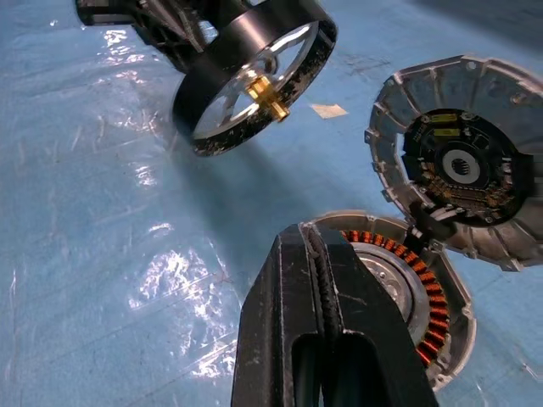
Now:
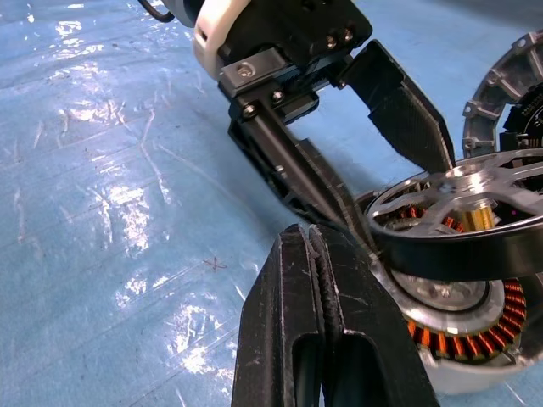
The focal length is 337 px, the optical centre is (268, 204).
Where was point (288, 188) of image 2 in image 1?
moved
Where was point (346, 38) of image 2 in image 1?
moved
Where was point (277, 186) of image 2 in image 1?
moved
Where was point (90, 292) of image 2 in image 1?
[106, 292]
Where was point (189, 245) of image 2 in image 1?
[201, 257]
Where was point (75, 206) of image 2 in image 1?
[102, 209]
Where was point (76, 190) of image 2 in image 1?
[104, 193]
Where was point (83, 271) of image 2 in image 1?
[102, 272]
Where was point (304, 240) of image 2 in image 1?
on the gripper
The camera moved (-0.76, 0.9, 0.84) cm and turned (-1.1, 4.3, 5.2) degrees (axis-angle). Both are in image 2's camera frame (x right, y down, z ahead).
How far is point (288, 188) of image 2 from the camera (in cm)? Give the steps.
In image 1: it moved, so can't triangulate
Depth ≈ 12.8 cm
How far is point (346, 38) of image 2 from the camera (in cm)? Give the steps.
In image 1: it moved, so can't triangulate
Depth ≈ 13.3 cm
